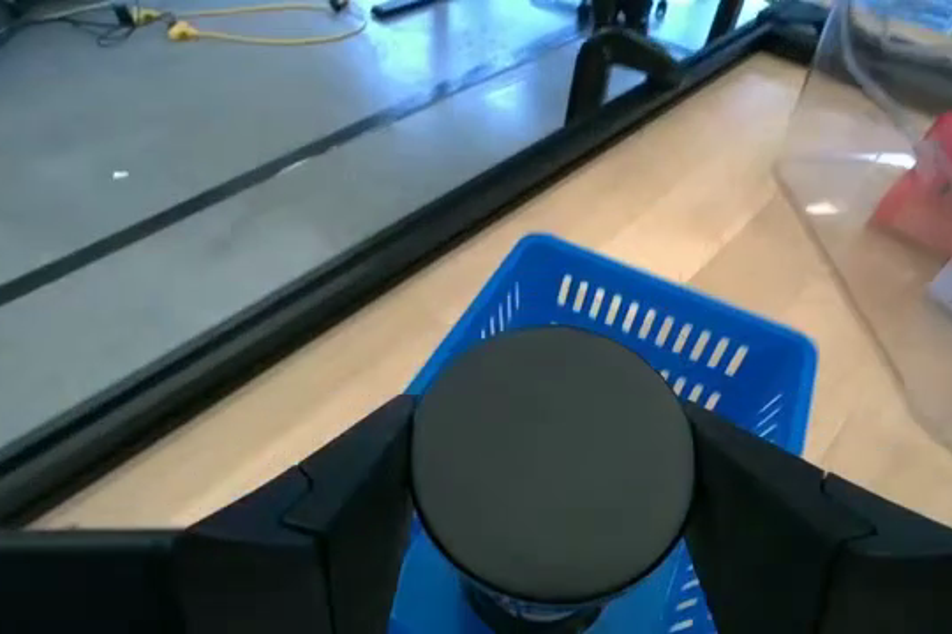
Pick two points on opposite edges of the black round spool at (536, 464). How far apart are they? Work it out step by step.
Real size ~ 4.4 cm
Edges: (411, 464), (693, 464)
Apparent size = 693 - 411 = 282 px
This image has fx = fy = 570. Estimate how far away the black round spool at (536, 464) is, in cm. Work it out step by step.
Distance from the camera = focal length * real size / apparent size = 570 * 4.4 / 282 = 8.9 cm
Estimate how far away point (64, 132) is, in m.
1.78
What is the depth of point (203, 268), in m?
1.44
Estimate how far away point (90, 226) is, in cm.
151.5
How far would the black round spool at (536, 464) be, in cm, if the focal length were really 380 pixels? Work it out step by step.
Distance from the camera = focal length * real size / apparent size = 380 * 4.4 / 282 = 5.9 cm
